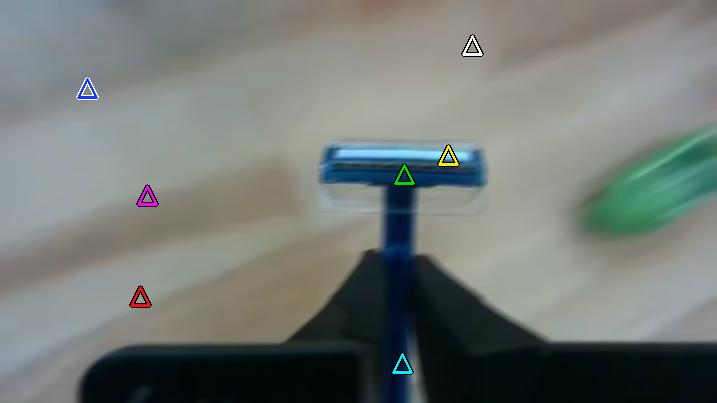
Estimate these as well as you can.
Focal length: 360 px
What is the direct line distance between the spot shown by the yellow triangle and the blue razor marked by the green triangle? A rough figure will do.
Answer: 13 millimetres
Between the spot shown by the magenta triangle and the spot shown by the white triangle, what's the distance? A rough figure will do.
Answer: 176 millimetres
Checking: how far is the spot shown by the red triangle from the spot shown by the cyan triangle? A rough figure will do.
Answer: 119 millimetres
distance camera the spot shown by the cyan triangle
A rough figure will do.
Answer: 98 millimetres
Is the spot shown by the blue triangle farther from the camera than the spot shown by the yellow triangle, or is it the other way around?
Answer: The spot shown by the blue triangle
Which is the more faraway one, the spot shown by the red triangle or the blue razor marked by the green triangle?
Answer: The spot shown by the red triangle
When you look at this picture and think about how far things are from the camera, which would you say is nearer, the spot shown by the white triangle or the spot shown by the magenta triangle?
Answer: The spot shown by the magenta triangle
